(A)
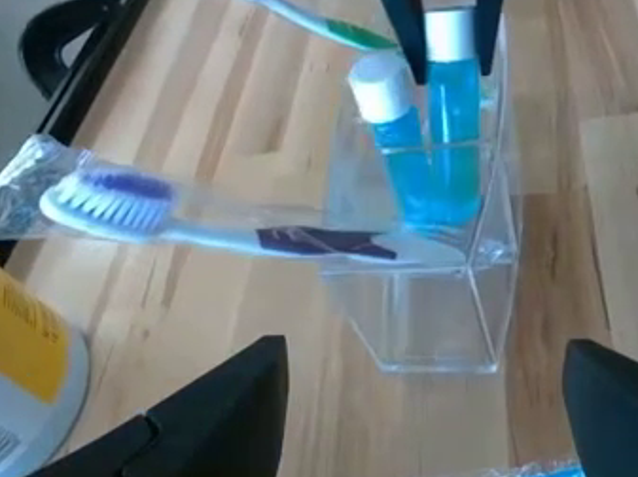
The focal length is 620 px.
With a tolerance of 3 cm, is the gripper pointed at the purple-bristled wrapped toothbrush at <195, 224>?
no

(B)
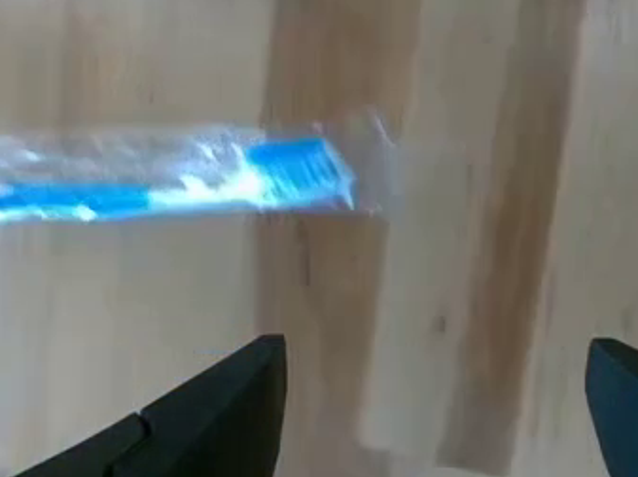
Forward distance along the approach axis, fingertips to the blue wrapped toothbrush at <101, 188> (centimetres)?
9.9 cm

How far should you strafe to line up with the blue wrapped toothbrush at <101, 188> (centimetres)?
10.1 cm left

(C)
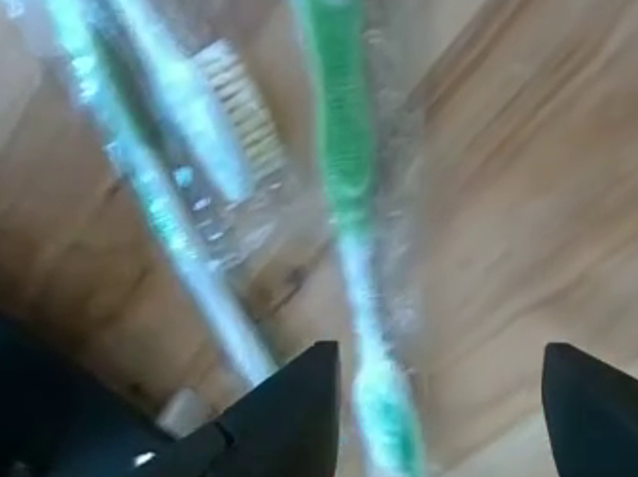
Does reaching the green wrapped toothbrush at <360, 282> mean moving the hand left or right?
left

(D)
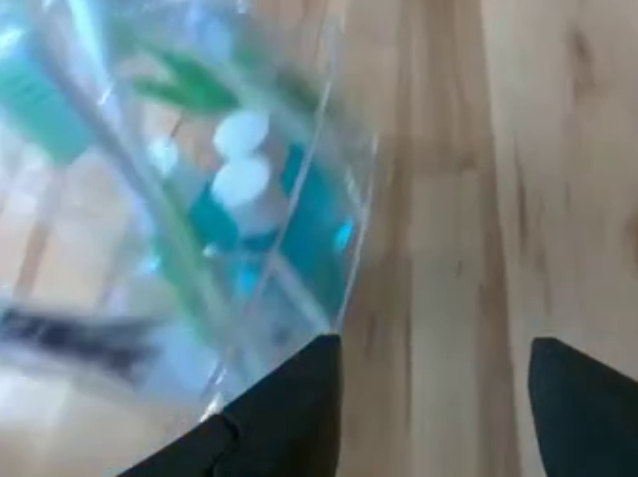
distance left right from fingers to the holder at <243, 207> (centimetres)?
6.0 cm left

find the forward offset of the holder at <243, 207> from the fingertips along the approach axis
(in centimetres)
12.2 cm

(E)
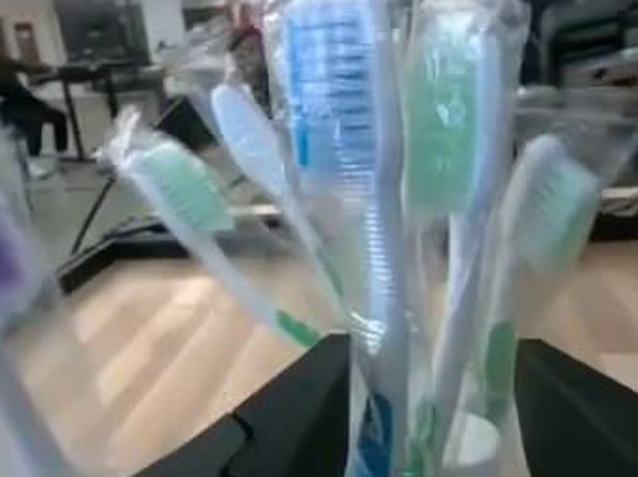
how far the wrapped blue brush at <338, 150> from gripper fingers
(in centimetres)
4.3 cm

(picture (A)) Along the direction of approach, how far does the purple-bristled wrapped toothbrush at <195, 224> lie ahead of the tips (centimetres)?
8.8 cm

